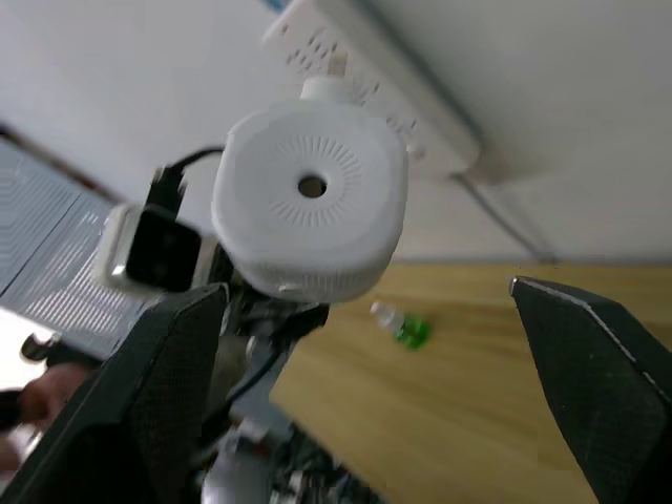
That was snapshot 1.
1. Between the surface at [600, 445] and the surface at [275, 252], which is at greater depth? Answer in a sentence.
Of the pair the surface at [600, 445] and the surface at [275, 252], the one farther out is the surface at [275, 252].
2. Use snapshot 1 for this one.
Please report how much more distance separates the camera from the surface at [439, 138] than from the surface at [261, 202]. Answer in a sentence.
The surface at [439, 138] is more remote from the camera than the surface at [261, 202] by 0.201 m.
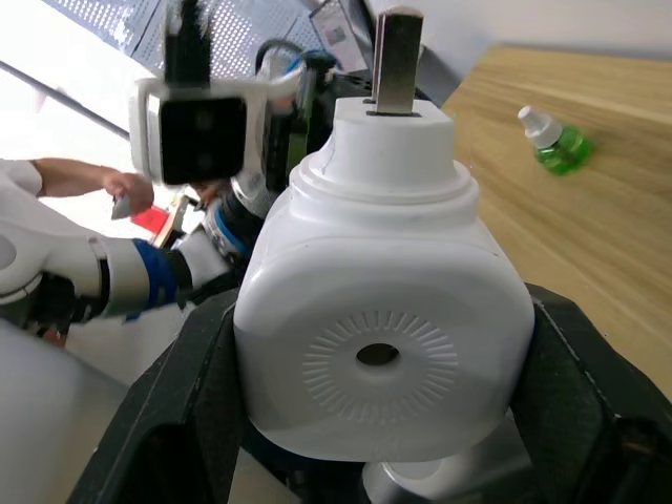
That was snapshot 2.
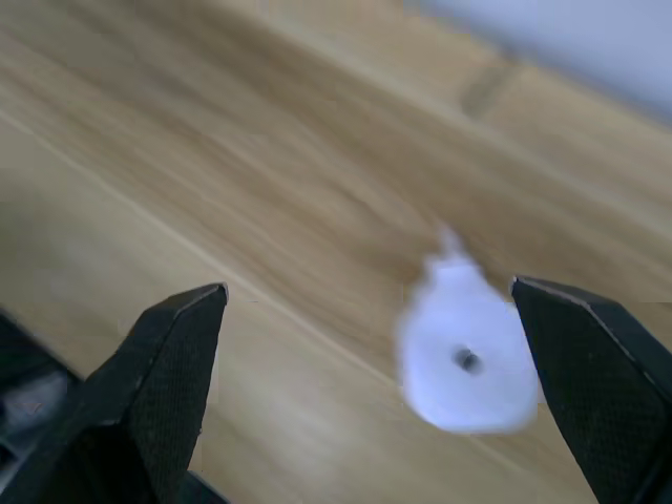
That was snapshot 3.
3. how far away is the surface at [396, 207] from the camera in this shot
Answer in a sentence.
From where the picture was taken, the surface at [396, 207] is about 0.214 m away.
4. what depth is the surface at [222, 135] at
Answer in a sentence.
In this image, the depth of the surface at [222, 135] is roughly 0.231 m.
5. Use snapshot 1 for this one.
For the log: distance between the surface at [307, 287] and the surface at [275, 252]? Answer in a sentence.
The estimated distance from the surface at [275, 252] to the surface at [307, 287] is 0.014 m.
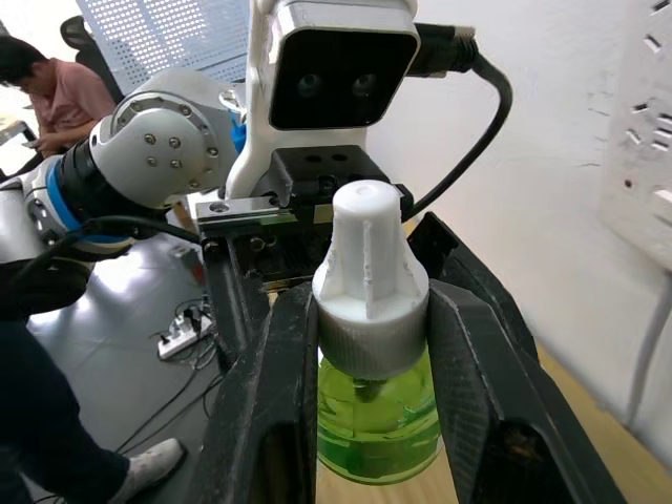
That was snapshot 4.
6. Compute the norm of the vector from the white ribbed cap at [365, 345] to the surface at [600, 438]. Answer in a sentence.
From the white ribbed cap at [365, 345] to the surface at [600, 438] it is 0.317 m.
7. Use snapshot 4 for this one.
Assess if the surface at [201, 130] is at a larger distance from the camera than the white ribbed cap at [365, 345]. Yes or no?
Yes.
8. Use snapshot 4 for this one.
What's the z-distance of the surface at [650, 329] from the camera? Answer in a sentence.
The depth of the surface at [650, 329] is 0.277 m.
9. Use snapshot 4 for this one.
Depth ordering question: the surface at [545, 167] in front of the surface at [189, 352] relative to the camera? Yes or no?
Yes.
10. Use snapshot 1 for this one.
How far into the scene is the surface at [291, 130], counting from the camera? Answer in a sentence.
From the look of it, the surface at [291, 130] is 0.128 m from the camera.
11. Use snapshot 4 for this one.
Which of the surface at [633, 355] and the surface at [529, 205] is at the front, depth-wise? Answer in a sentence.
The nearer to the camera, of the surface at [633, 355] and the surface at [529, 205], is the surface at [633, 355].
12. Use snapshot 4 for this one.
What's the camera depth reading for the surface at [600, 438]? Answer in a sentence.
The image puts the surface at [600, 438] at a depth of 0.308 m.
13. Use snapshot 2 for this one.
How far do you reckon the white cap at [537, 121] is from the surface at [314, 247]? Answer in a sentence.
The segment joining the white cap at [537, 121] and the surface at [314, 247] has a length of 0.388 m.
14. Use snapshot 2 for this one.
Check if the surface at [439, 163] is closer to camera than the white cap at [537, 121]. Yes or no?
Yes.
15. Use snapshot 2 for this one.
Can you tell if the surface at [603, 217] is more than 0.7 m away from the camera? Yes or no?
No.
